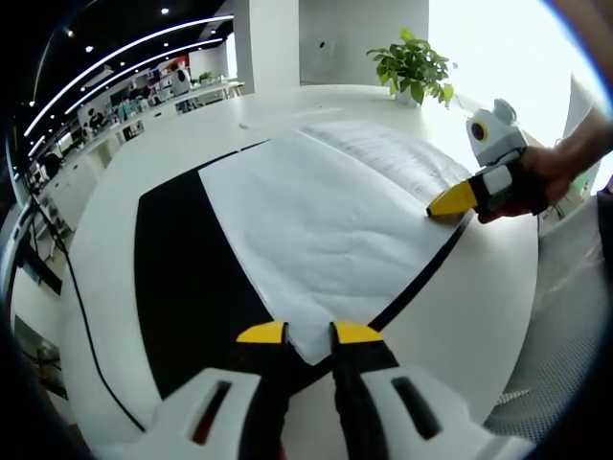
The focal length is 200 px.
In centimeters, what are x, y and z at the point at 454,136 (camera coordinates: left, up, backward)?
(-41.7, 26.9, -42.2)

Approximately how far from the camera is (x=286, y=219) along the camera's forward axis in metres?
0.19

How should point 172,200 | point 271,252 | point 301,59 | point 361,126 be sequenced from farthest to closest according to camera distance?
point 301,59
point 361,126
point 172,200
point 271,252

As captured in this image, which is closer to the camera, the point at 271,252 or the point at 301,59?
the point at 271,252

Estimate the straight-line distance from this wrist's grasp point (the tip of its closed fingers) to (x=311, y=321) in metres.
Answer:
0.008

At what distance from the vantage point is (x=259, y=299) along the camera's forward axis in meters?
0.14

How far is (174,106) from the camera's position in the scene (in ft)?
4.82

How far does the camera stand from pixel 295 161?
0.851 ft

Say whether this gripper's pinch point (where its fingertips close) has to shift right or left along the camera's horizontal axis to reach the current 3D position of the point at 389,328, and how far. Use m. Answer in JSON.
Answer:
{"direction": "right", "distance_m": 0.052}

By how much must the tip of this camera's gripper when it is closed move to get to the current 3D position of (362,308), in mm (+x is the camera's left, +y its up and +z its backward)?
(-33, 5, -13)

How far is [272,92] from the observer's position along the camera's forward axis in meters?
0.80

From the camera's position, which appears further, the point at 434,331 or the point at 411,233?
the point at 411,233

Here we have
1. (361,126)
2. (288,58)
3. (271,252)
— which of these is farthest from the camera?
(288,58)

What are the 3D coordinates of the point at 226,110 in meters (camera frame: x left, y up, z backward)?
(0.284, 0.412, -0.566)

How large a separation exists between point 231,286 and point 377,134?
1.139ft

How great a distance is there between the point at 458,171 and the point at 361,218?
20.8 cm

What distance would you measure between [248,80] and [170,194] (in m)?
2.82

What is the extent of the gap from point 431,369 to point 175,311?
0.19 meters

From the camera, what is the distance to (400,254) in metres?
0.15

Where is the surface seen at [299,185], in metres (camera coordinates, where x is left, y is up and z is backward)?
(0.011, 0.050, -0.223)

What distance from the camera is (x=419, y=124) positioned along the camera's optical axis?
1.482 ft

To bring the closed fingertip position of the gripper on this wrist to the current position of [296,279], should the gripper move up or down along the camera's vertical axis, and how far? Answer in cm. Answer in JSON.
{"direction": "up", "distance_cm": 2.3}

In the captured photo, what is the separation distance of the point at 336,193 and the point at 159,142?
55.3 cm

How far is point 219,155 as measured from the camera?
11.82 inches

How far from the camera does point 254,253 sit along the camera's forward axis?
0.16 meters

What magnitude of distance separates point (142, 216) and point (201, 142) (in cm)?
23.1

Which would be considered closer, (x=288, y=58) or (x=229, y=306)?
(x=229, y=306)
